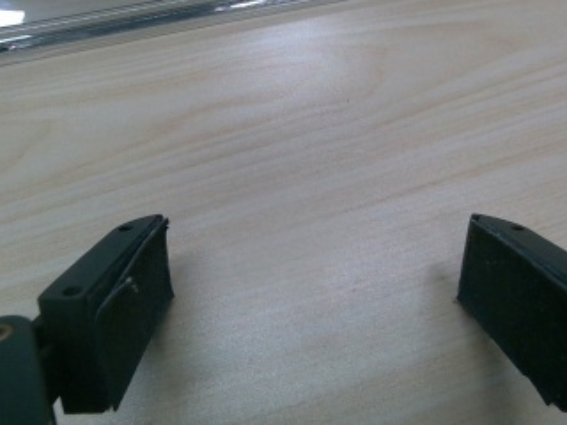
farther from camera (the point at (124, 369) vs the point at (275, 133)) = the point at (275, 133)
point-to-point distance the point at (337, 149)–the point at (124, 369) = 9.0 cm
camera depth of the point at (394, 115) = 13.5 cm
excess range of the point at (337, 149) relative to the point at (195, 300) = 2.5 cm
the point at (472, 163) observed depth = 12.6 cm
